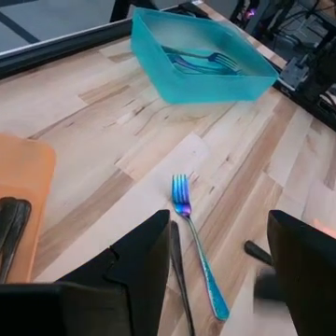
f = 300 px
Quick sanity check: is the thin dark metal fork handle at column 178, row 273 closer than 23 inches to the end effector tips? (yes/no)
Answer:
yes
